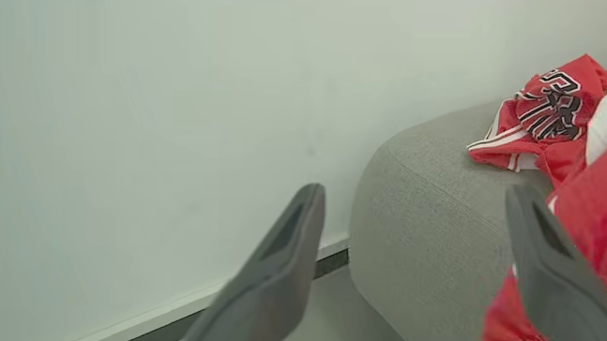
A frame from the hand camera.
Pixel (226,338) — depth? ~75 millimetres
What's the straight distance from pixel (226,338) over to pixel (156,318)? ~642 millimetres
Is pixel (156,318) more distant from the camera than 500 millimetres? yes
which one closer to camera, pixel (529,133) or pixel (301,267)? pixel (301,267)
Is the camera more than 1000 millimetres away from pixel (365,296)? no
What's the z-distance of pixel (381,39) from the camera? ~659 millimetres
